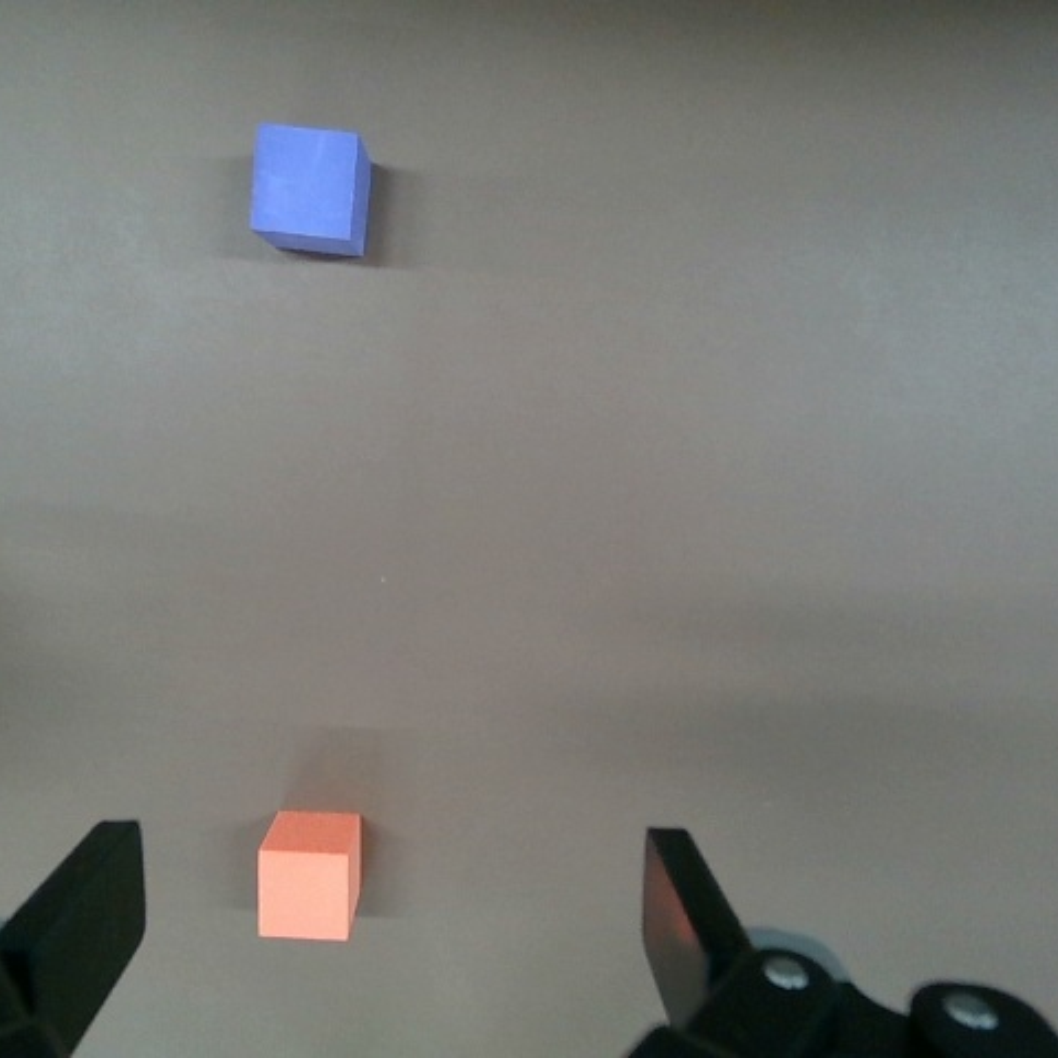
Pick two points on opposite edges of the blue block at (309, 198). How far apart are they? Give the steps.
Physical size ≈ 6.8 cm
Opposite edges: (305, 250), (316, 129)
Apparent size = sqrt((316 - 305)^2 + (250 - 129)^2) = 121 px
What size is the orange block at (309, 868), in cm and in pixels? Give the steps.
Physical size ≈ 8.2 cm
Opposite edges: (309, 812), (309, 937)
Apparent size = 937 - 812 = 125 px
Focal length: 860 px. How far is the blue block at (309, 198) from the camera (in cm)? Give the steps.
Depth = focal length * physical size / apparent size = 860 * 6.8 / 121 = 48.3 cm
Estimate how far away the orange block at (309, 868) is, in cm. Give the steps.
Depth = focal length * physical size / apparent size = 860 * 8.2 / 125 = 56.4 cm
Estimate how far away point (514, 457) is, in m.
0.58
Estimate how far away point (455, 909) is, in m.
0.63
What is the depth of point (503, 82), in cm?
54.1
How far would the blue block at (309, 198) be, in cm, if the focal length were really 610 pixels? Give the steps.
Depth = focal length * physical size / apparent size = 610 * 6.8 / 121 = 34.3 cm
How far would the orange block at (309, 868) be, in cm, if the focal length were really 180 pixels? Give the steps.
Depth = focal length * physical size / apparent size = 180 * 8.2 / 125 = 11.8 cm
